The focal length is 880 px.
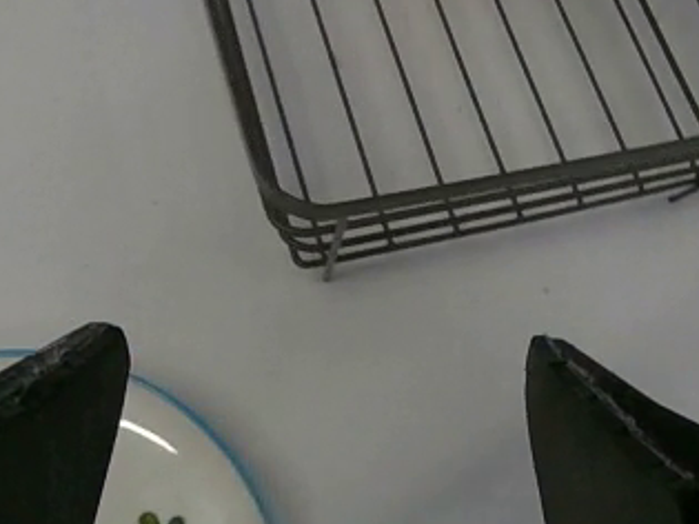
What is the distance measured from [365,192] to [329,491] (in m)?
0.138

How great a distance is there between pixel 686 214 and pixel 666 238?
0.018 m

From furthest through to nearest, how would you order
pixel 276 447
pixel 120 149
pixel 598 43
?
1. pixel 598 43
2. pixel 120 149
3. pixel 276 447

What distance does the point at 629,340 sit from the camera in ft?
1.296

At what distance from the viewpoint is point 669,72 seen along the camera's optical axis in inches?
17.96

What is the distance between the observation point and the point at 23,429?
0.352 ft

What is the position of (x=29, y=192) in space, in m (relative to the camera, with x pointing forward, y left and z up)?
(0.389, 0.143, 0.031)

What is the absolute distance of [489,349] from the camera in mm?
386

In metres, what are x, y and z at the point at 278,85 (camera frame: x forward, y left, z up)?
(0.425, 0.034, 0.086)

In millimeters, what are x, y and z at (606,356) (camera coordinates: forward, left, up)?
(391, -116, -42)

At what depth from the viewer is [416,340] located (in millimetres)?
383

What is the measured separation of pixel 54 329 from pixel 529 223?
0.219m

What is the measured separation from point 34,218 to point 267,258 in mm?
104

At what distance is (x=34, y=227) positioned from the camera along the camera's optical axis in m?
0.383

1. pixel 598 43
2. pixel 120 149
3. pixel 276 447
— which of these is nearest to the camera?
pixel 276 447

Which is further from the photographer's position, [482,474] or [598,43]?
[598,43]

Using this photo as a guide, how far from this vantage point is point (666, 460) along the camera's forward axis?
8.9 cm

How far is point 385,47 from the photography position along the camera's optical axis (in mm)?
441

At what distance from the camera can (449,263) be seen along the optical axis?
399mm

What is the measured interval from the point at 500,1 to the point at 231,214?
0.618 feet

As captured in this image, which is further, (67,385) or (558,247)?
(558,247)

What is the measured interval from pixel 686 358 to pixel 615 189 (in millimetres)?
85

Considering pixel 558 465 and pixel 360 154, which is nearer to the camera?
pixel 558 465
